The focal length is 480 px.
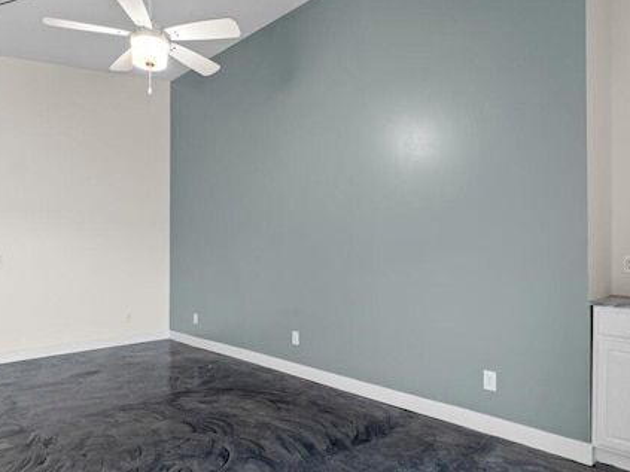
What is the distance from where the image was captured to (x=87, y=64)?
222 inches

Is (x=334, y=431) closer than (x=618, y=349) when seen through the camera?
No

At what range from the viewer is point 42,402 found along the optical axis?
3815mm

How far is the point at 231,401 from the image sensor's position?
152 inches

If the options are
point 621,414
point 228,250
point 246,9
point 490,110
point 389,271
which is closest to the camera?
point 621,414

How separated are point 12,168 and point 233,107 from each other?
8.44ft

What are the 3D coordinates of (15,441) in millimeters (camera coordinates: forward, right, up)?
(3022, -1968, -1351)

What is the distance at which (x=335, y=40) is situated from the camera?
424 centimetres

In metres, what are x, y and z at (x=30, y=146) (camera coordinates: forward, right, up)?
(5.40, -3.26, 1.02)

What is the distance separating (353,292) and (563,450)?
185 centimetres

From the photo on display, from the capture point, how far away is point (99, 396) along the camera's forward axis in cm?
397

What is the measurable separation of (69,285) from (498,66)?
5.12 metres

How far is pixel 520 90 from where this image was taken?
10.1ft

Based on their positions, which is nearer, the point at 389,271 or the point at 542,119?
the point at 542,119

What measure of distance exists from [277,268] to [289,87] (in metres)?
1.79

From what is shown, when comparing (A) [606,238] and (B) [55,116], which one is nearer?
(A) [606,238]

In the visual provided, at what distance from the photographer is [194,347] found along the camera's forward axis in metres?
5.88

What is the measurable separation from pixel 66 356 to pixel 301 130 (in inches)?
147

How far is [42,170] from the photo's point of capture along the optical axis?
18.0 feet

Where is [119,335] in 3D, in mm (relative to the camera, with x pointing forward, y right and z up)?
(5983, -2501, -1280)

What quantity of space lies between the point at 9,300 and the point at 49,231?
2.89ft

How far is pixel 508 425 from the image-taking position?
10.1 ft

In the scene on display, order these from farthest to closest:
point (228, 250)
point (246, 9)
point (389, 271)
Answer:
point (228, 250) > point (246, 9) > point (389, 271)
